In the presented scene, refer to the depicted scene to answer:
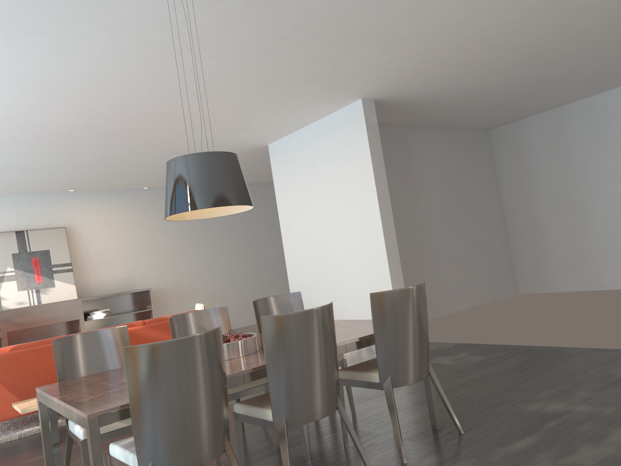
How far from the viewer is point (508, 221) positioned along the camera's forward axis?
10109mm

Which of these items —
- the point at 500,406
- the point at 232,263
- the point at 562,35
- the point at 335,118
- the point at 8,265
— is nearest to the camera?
the point at 500,406

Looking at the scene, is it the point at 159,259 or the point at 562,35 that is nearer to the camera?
the point at 562,35

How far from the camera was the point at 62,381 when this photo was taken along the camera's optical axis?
129 inches

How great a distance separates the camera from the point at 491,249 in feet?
32.1

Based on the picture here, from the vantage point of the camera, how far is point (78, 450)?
14.0ft

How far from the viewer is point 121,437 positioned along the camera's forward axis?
446 centimetres

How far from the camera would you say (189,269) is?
11.3 m

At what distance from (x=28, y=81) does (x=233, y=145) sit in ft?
12.4

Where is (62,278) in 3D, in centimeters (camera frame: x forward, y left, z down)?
(949, 438, 88)

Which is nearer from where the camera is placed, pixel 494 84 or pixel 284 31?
pixel 284 31

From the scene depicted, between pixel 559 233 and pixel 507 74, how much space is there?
3775mm

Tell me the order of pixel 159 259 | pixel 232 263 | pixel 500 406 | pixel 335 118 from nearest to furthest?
1. pixel 500 406
2. pixel 335 118
3. pixel 159 259
4. pixel 232 263

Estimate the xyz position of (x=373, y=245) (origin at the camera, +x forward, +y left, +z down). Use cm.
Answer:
(691, -81, 22)

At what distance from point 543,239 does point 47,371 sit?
8.10m

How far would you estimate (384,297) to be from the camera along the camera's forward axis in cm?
317

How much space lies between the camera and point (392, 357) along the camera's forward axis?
319cm

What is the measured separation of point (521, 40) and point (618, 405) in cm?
379

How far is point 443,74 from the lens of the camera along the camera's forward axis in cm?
639

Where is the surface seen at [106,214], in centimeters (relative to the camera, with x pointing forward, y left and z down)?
(1040, 395, -27)

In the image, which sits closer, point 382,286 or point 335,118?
point 382,286

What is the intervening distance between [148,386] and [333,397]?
1042 mm

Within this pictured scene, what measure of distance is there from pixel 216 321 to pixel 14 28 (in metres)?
2.54
